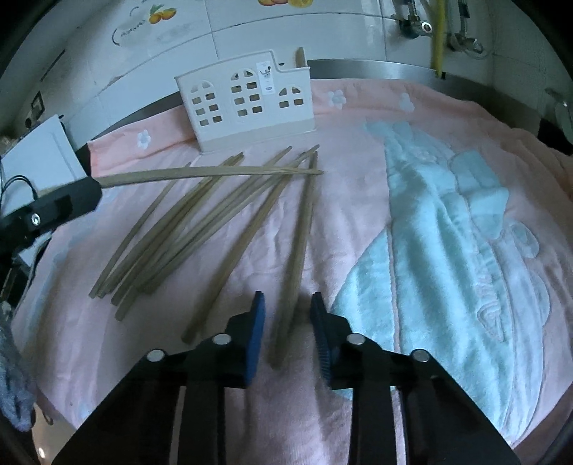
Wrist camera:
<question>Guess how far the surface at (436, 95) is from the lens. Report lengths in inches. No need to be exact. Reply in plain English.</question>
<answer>The surface at (436, 95) lies at roughly 11 in from the camera.</answer>
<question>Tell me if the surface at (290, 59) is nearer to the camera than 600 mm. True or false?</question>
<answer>True</answer>
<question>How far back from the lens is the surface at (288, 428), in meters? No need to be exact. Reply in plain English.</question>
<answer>The distance from the camera to the surface at (288, 428) is 0.08 m.</answer>
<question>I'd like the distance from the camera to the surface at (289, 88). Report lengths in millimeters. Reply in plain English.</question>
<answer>Seen from the camera, the surface at (289, 88) lies at a depth of 259 mm.</answer>
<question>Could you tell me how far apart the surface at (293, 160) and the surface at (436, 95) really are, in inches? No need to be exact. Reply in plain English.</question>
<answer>The 3D distance between the surface at (293, 160) and the surface at (436, 95) comes to 14 in.</answer>
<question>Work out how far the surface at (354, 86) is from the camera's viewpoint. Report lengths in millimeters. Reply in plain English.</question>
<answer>From the viewpoint of this photo, the surface at (354, 86) is 319 mm away.</answer>
